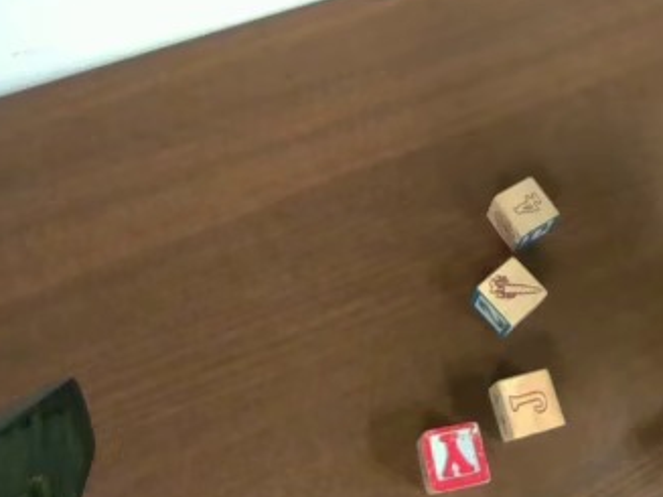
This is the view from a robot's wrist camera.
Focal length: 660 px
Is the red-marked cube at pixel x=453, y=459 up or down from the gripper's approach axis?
down
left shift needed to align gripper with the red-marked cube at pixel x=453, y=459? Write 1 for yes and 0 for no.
0
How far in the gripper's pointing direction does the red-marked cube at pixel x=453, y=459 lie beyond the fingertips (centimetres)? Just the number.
16.9
